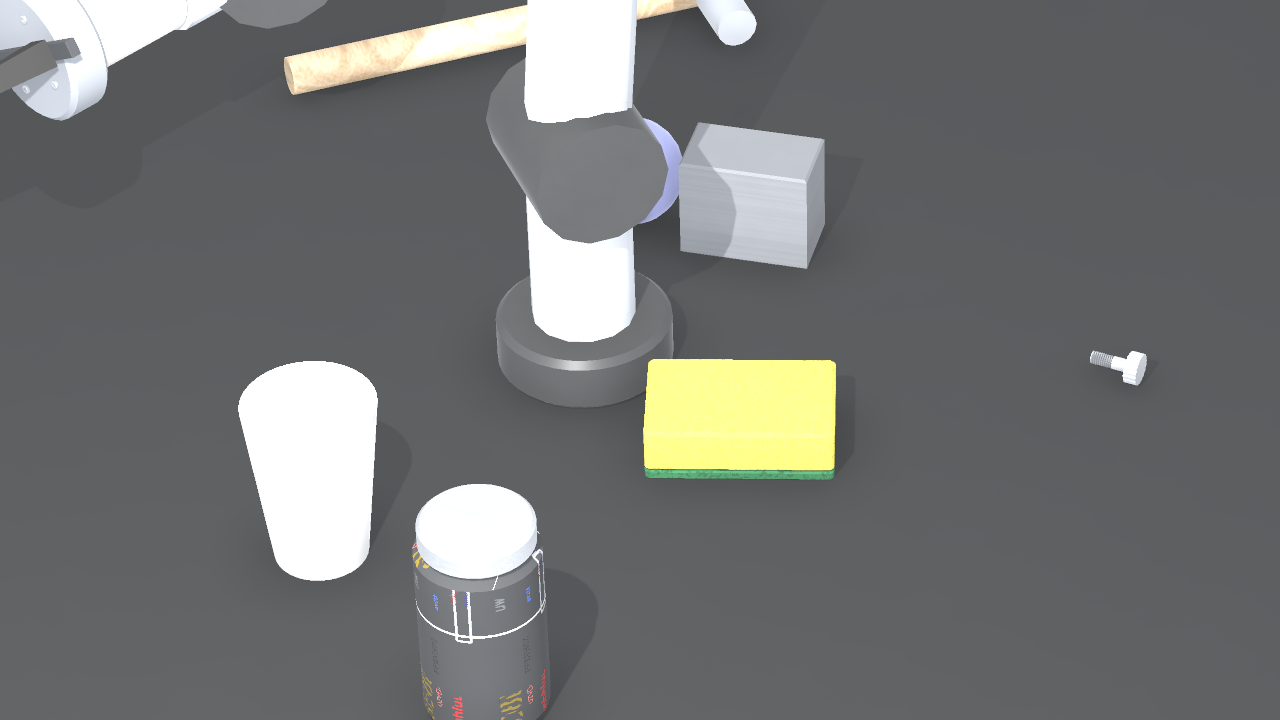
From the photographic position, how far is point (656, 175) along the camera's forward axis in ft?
8.221

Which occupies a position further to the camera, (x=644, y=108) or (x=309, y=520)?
(x=644, y=108)

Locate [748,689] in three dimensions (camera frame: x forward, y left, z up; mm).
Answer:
(2390, -59, -179)

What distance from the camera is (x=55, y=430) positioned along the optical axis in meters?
2.582

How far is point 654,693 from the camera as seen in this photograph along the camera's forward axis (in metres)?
2.389

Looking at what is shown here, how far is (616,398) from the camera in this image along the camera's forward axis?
258.0 cm

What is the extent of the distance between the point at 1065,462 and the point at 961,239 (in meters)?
0.222

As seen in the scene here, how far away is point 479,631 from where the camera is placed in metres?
2.310

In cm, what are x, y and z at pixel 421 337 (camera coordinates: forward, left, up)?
(264.3, 13.1, 1.4)

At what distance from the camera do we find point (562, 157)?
247.3 centimetres

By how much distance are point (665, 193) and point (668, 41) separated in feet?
0.716

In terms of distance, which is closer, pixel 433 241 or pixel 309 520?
pixel 309 520

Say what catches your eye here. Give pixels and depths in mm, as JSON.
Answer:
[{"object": "jar", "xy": [481, 606], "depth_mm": 2299}, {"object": "bolt", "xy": [1127, 365], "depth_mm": 2577}]

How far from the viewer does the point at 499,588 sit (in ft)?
7.529

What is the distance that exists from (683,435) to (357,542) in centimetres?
19.8

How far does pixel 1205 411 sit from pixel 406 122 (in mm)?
572

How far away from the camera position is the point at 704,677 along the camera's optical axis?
7.868 feet

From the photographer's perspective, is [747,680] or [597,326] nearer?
[747,680]
